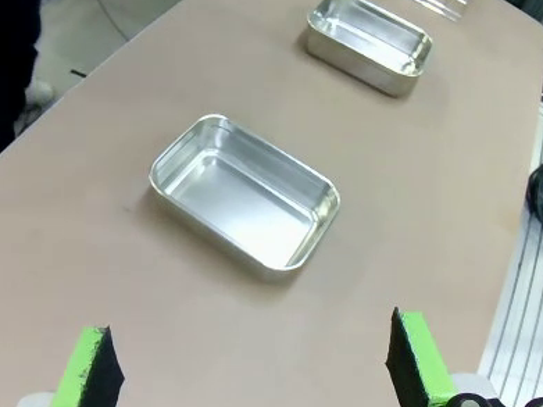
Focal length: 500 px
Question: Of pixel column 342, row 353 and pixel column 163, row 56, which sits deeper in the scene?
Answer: pixel column 163, row 56

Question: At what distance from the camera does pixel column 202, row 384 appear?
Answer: 45.7cm

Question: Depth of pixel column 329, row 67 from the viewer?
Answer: 73.4cm

